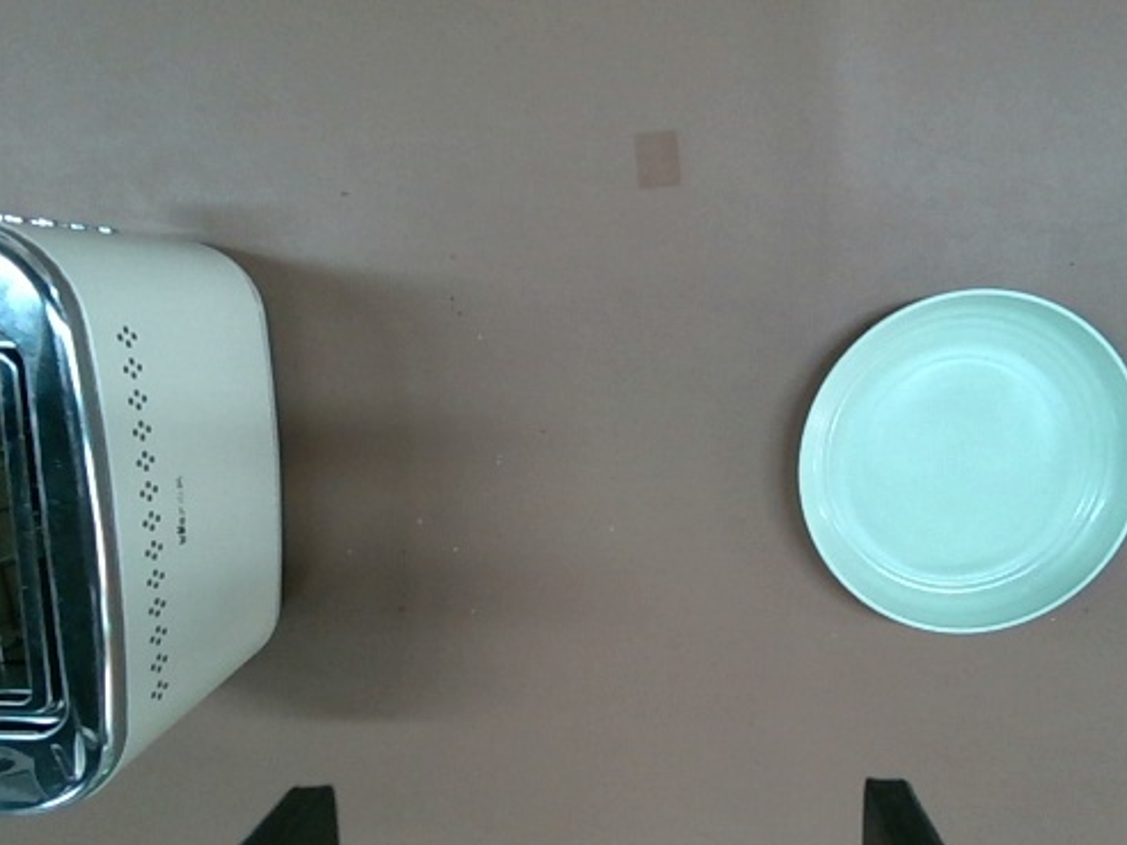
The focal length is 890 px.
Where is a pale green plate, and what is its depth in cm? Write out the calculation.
Location: (972, 459)
Endpoints: (973, 291), (973, 630)
Apparent span = 630 - 291 = 339 px
Real span ≈ 19.8 cm
Depth = focal length · real span / apparent span = 890 · 19.8 / 339 = 52.0 cm
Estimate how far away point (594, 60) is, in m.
0.481
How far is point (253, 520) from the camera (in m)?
0.472
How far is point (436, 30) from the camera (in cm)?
47.8
